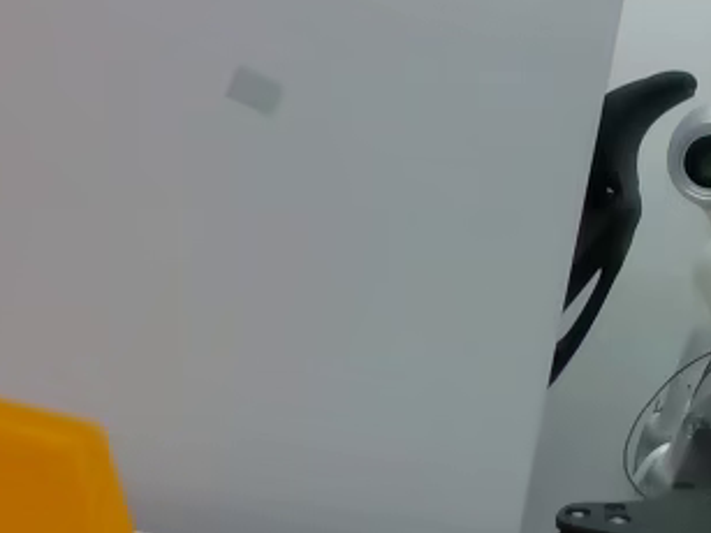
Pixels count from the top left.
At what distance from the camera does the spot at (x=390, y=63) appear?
The spot at (x=390, y=63) sits about 81.4 centimetres away.
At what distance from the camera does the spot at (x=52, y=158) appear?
The spot at (x=52, y=158) sits about 82.5 centimetres away.
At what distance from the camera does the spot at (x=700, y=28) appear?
The spot at (x=700, y=28) sits about 237.4 centimetres away.
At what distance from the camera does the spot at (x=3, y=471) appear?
The spot at (x=3, y=471) sits about 50.8 centimetres away.
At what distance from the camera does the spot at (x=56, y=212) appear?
The spot at (x=56, y=212) sits about 82.7 centimetres away.
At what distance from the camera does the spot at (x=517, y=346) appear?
The spot at (x=517, y=346) sits about 82.3 centimetres away.
